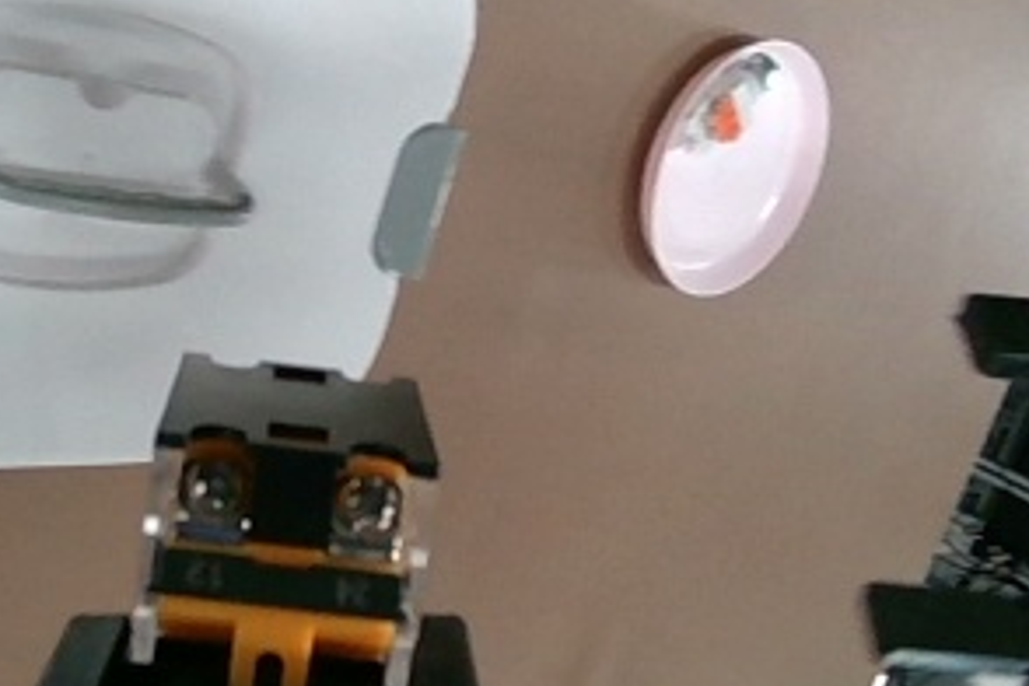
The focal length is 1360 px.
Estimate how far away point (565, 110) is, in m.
0.822
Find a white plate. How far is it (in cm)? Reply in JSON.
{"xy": [736, 152], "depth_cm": 92.6}
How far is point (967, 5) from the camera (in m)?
1.066
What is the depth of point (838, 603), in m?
1.312
